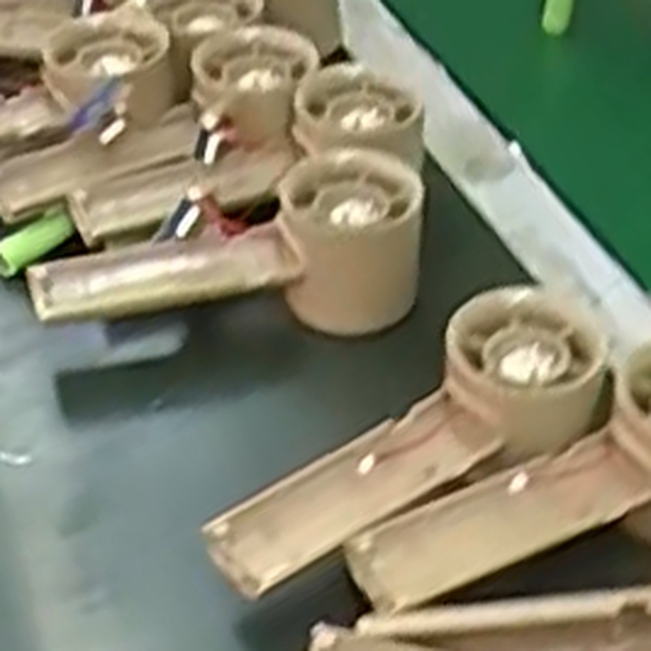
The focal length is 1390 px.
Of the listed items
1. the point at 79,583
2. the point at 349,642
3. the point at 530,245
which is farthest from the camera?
the point at 530,245

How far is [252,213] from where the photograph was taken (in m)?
0.592

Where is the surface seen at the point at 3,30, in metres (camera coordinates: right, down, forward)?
(-0.166, -0.152, 0.747)

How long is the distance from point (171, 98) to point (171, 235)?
93 millimetres

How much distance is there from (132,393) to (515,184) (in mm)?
213

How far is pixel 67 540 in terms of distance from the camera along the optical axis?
501mm

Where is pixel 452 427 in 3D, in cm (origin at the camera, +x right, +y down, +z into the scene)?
(4.5, 3.6, 49.2)

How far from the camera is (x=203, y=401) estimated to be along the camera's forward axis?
1.913 feet

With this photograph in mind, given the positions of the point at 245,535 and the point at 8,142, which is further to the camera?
the point at 8,142

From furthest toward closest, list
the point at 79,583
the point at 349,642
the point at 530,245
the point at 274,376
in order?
1. the point at 530,245
2. the point at 274,376
3. the point at 79,583
4. the point at 349,642

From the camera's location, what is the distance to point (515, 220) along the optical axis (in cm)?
65.3

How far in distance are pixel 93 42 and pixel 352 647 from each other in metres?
0.359

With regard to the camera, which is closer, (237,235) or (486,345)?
(486,345)

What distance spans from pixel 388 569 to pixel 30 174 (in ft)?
0.891

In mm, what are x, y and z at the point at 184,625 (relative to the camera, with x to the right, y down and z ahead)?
(-48, 101, 469)

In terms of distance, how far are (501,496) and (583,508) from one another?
29 mm

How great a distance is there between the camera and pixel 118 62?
0.666m

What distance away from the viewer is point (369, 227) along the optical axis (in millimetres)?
557

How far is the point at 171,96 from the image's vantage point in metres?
0.649

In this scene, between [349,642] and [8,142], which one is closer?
[349,642]

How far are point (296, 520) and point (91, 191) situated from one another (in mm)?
214

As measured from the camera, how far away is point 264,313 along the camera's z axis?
61.7 cm

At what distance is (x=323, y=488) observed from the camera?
0.480 metres
